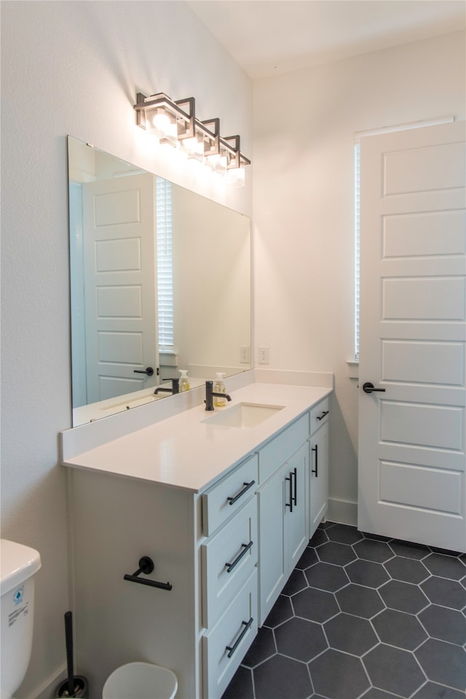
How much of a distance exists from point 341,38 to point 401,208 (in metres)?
0.98

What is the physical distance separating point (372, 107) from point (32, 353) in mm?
2296

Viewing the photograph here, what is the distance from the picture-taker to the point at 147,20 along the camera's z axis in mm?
1801

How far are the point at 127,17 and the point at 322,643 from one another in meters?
2.52

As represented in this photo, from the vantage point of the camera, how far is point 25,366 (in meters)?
1.31

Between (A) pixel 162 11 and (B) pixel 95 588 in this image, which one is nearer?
(B) pixel 95 588

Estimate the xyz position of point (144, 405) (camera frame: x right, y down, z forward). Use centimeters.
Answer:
(-37, 23, 181)

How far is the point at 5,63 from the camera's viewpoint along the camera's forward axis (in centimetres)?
122

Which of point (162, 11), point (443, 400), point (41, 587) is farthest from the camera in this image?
point (443, 400)

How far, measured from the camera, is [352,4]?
2111 millimetres

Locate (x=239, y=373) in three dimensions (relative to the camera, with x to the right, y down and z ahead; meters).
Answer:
(0.04, 0.15, 2.69)

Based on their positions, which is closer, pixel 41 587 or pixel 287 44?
pixel 41 587

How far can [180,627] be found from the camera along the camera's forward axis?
4.18 ft

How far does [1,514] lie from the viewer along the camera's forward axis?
4.11 ft

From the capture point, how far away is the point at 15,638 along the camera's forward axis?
1090mm

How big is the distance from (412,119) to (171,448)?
2.19 meters

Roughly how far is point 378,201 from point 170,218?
114 cm

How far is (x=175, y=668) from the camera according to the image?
129 centimetres

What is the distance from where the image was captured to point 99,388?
5.28ft

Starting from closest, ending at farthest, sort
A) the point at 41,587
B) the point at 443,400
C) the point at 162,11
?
1. the point at 41,587
2. the point at 162,11
3. the point at 443,400

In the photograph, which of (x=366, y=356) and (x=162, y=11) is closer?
(x=162, y=11)

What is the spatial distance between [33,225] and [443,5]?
2.19 meters

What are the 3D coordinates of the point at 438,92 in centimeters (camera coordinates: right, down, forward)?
(110, -138, 235)
